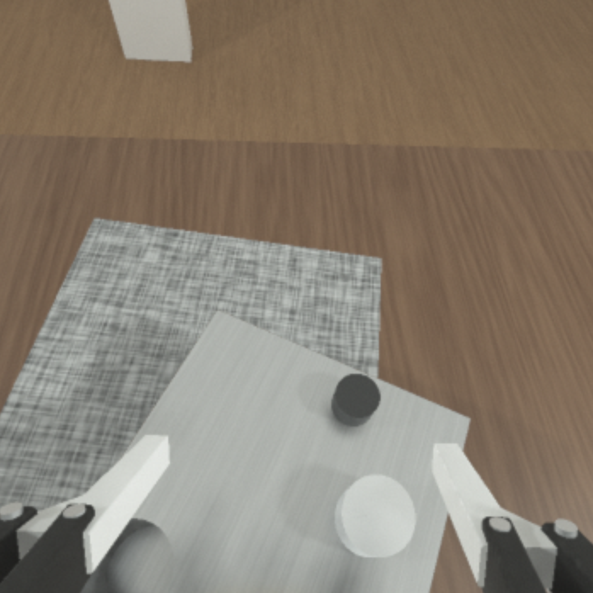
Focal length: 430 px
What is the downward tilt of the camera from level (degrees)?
58
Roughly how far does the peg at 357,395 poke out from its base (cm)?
1.7
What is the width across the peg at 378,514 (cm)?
3.4
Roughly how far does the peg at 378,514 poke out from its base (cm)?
2.5
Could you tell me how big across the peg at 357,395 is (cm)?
2.5
